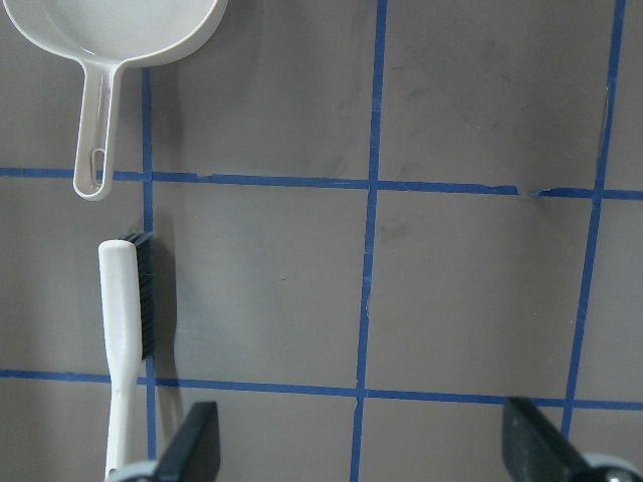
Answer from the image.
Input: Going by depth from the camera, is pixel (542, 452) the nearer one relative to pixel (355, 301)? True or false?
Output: true
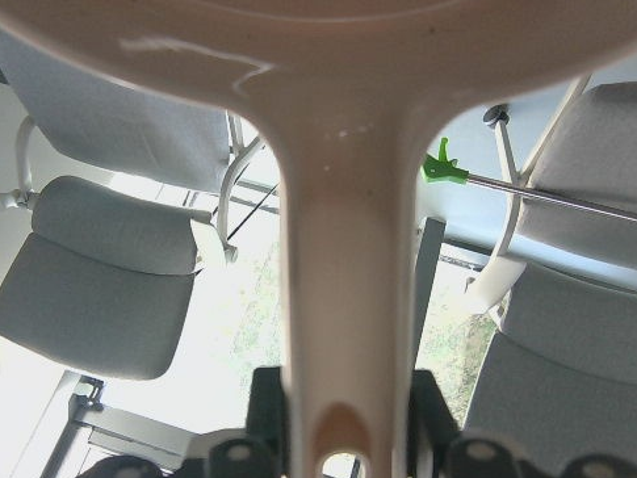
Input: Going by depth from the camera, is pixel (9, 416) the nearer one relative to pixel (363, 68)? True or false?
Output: false
